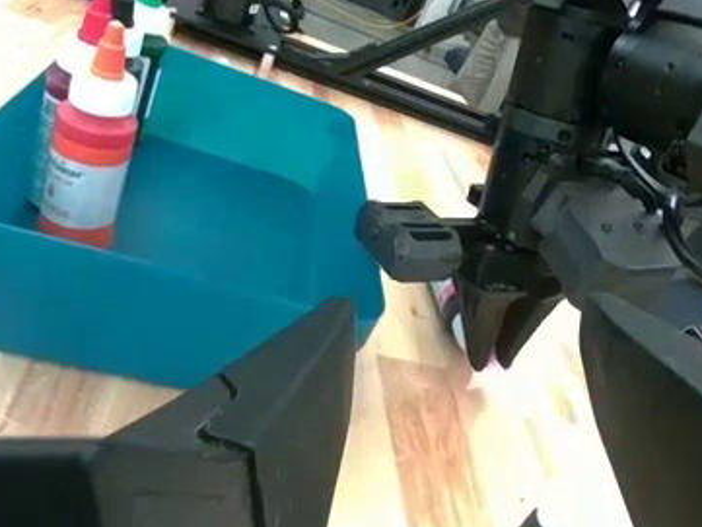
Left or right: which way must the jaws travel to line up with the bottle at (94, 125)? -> That's left.
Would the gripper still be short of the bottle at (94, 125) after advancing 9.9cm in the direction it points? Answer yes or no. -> Yes
